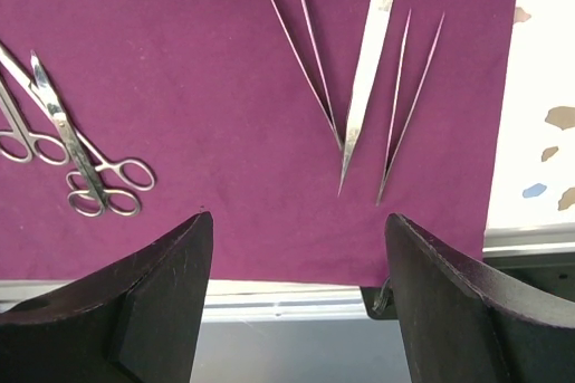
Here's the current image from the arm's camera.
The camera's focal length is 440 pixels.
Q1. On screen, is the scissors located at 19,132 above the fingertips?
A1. Yes.

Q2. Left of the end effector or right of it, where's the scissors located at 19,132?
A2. My answer: left.

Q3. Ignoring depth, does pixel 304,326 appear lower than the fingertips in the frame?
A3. Yes.

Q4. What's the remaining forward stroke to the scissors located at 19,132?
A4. 4.8 inches from the fingertips.

